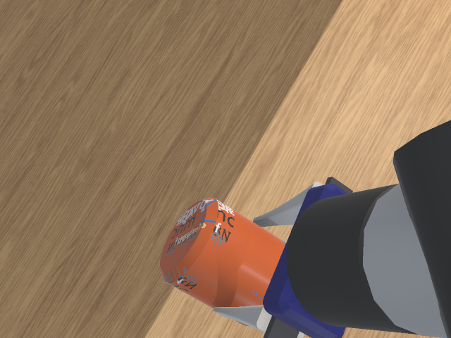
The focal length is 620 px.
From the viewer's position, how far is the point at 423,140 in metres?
0.23

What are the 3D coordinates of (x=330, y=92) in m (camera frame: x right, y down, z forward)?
(0.146, -0.107, 0.864)

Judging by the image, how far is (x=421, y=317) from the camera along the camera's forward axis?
0.27 m

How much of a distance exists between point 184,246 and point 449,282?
241 millimetres

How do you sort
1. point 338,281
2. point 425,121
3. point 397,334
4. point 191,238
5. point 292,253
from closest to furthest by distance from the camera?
point 338,281
point 292,253
point 191,238
point 397,334
point 425,121

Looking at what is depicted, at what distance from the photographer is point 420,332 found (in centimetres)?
28.8

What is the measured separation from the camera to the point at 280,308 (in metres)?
0.34

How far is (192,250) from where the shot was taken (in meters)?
0.43

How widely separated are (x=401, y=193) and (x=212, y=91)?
153.7 cm

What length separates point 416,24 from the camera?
2.906ft

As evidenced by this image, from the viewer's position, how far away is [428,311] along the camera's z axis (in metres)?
0.26

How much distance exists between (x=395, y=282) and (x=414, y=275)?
0.043 feet

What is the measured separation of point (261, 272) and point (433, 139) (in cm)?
23.7

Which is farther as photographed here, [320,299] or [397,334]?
[397,334]

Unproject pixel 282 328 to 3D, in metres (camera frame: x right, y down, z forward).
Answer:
(0.034, 0.095, 0.368)

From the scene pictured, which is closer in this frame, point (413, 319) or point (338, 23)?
point (413, 319)

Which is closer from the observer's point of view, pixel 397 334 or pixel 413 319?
pixel 413 319

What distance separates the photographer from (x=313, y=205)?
1.152 ft

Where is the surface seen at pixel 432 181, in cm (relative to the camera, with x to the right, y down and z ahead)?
(7.7, 0.5, 23.0)

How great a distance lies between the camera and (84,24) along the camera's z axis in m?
1.86

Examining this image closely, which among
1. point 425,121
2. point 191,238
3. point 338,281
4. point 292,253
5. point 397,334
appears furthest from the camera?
point 425,121

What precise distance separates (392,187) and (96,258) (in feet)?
4.82

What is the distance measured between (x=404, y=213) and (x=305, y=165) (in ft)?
1.87
